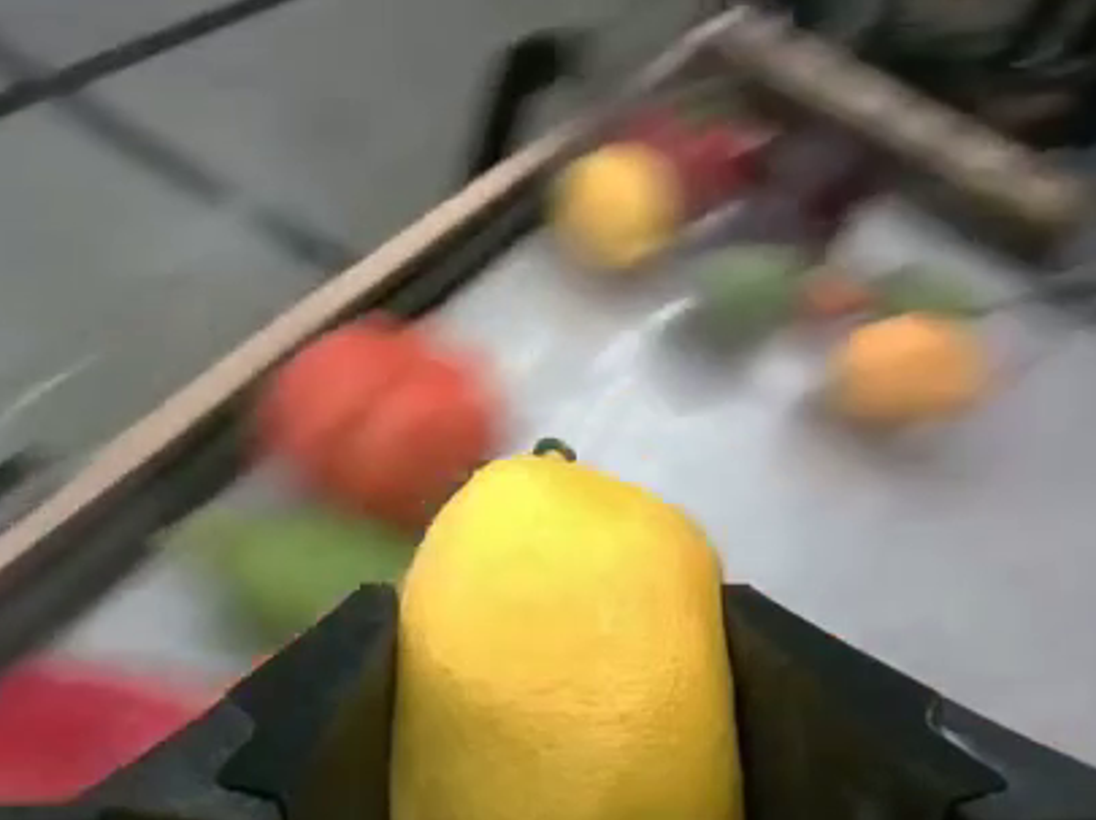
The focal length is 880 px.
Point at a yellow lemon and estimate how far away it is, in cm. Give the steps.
Pixel: (615, 190)
Edge pixels: (558, 236), (674, 178)
Size in the image = √((674 − 558)² + (236 − 178)²) = 130 px
True size ≈ 6.6 cm
Distance from the camera = focal length × true size / size in the image = 880 × 6.6 / 130 = 44.7 cm
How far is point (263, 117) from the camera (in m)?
1.903
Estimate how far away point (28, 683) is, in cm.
25.6
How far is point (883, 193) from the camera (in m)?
0.595
